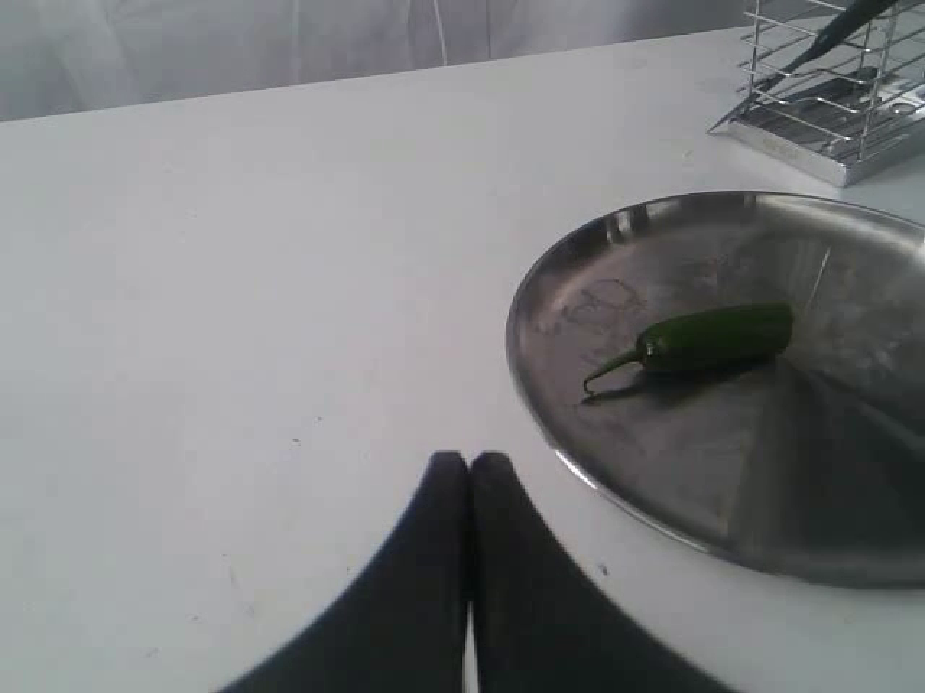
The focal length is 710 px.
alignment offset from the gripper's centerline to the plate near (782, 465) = 12.8cm right; 8.7cm down
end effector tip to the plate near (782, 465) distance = 21.4cm
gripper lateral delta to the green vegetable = 12.7cm right
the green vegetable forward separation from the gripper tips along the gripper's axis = 20.5cm
